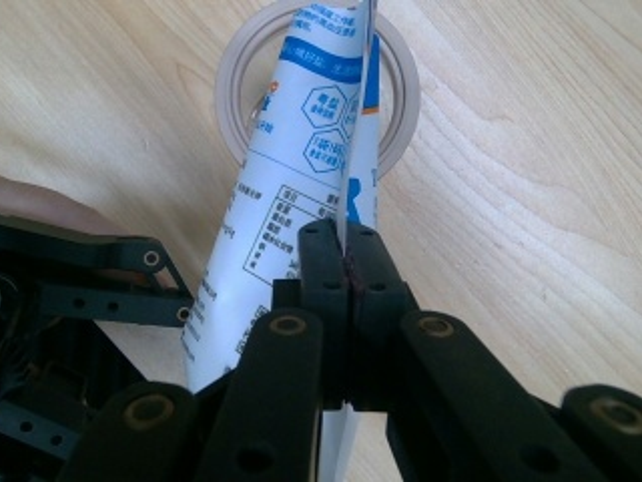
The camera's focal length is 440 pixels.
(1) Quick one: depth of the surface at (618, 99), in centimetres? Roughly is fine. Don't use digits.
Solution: twenty-seven centimetres
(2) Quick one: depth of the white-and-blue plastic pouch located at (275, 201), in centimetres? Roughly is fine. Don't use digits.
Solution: thirteen centimetres
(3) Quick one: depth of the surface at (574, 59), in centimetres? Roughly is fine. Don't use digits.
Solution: twenty-seven centimetres
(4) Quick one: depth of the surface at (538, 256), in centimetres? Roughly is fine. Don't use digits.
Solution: twenty-seven centimetres
